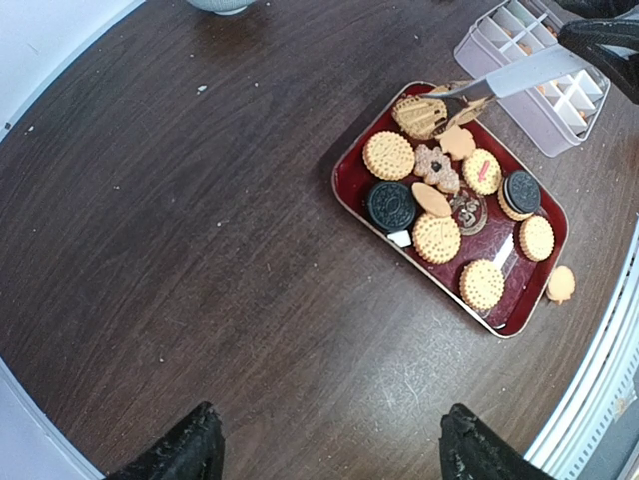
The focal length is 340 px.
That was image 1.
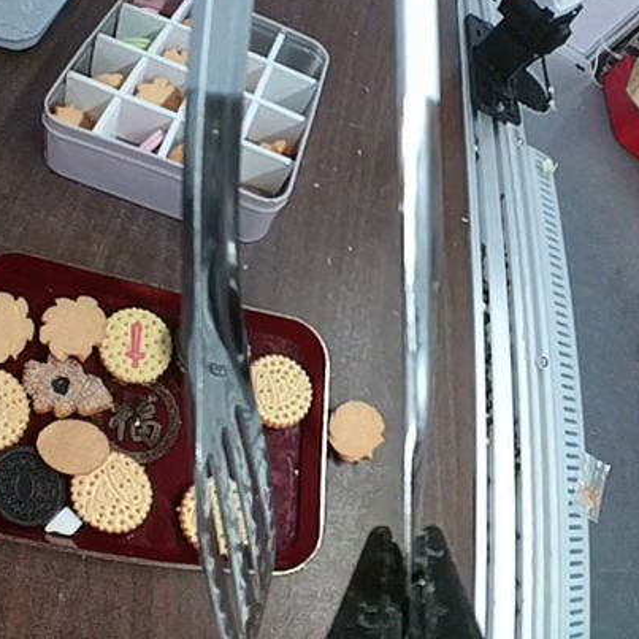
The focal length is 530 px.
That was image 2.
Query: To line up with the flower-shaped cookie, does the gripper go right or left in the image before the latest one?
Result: right
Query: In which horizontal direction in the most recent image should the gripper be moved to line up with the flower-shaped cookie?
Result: left
